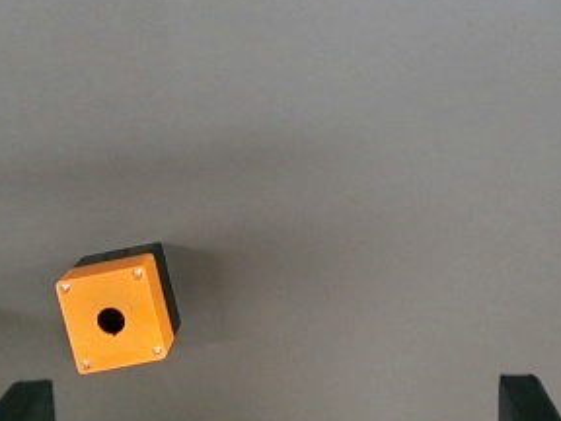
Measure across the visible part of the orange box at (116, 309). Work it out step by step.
Physical size ~ 8.4 cm
Endpoints: (65, 322), (171, 297)
Size in pixels = sqrt((171 - 65)**2 + (322 - 297)**2) = 109 px
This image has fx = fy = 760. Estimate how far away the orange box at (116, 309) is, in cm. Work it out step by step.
Distance = focal length * physical size / size in pixels = 760 * 8.4 / 109 = 58.6 cm
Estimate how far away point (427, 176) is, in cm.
63.6
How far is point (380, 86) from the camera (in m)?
0.625
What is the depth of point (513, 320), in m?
0.655
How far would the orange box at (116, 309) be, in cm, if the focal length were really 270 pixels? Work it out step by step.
Distance = focal length * physical size / size in pixels = 270 * 8.4 / 109 = 20.8 cm
